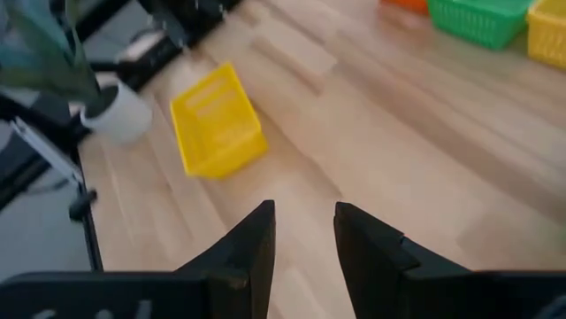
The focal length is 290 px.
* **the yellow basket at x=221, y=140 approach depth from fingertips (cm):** 32.9
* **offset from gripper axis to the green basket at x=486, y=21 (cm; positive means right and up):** [+21.0, +8.9]
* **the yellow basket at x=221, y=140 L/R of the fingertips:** left
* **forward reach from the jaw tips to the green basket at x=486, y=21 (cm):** 24.2
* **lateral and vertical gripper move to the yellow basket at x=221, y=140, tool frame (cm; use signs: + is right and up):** [-10.2, -6.9]
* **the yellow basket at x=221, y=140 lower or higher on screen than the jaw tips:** higher
